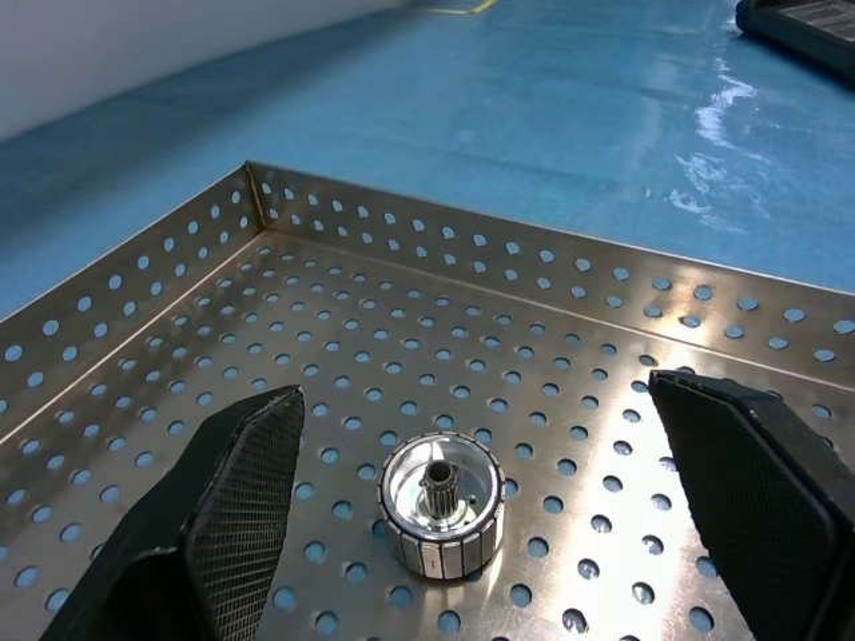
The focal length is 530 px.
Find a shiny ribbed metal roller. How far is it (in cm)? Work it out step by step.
Position in the image: (441, 490)
Edges: (441, 433), (441, 578)
Apparent size = 578 - 433 = 145 px
Actual size ~ 4.4 cm
Depth = focal length * actual size / apparent size = 530 * 4.4 / 145 = 16.1 cm
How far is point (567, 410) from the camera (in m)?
0.20
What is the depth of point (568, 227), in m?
0.29
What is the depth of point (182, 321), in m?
0.26
